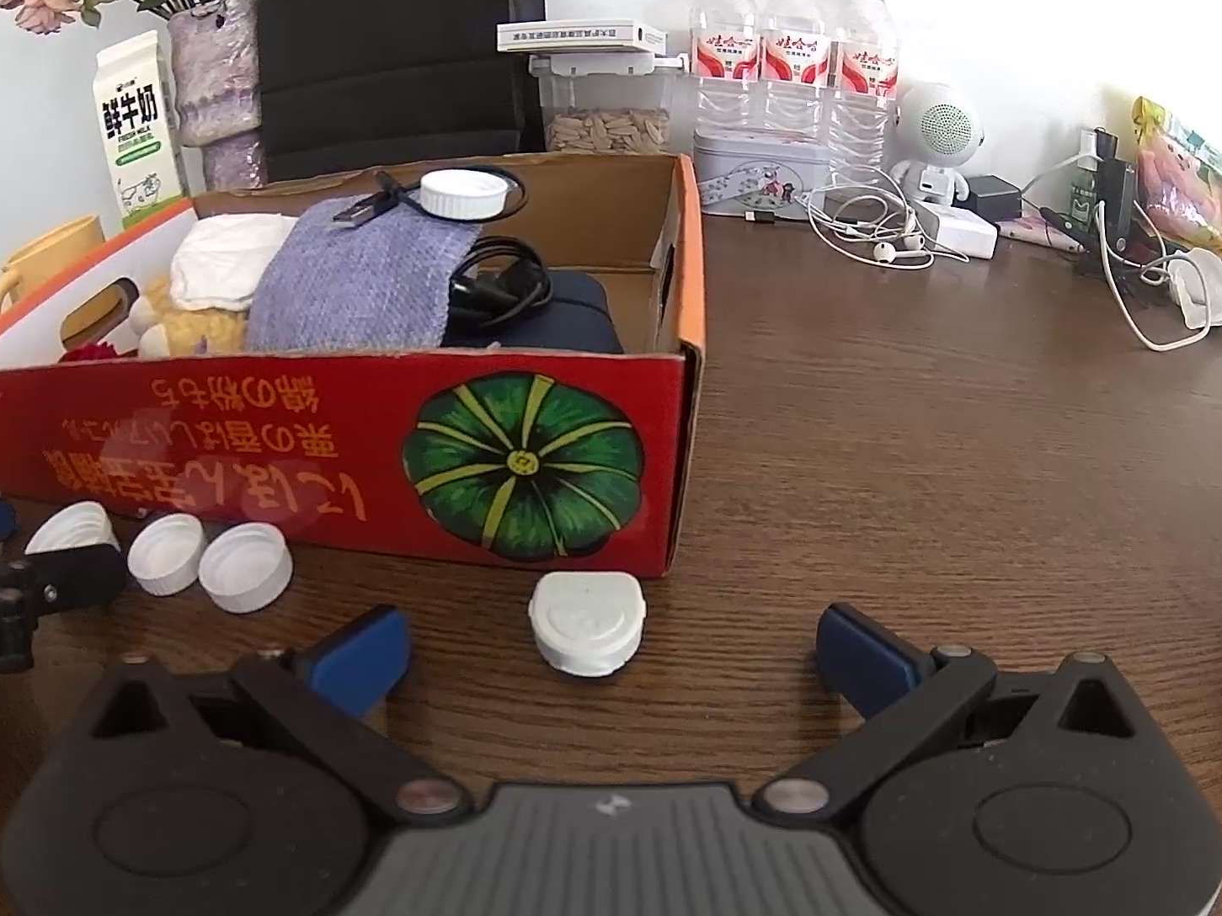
> Is a gripper opening of 50 millimetres too small to fit around the white bottle cap seen at (588, 619)?
No.
> In the image, is the red cardboard box seen at (531, 459) up or down from the white bottle cap seen at (588, 619)?
Up.
